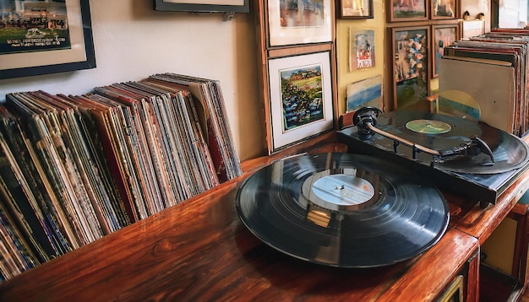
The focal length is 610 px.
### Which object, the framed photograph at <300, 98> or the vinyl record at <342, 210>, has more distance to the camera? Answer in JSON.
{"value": "framed photograph"}

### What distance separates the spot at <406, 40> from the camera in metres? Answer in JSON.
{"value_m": 1.48}

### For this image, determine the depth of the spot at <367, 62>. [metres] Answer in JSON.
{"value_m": 1.39}

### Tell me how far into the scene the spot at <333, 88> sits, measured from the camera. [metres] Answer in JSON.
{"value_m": 1.29}

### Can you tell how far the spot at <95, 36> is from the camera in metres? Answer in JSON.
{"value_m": 0.95}

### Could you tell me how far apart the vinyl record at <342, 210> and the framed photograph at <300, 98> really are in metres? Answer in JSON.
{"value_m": 0.39}

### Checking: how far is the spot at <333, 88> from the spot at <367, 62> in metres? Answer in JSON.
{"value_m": 0.15}

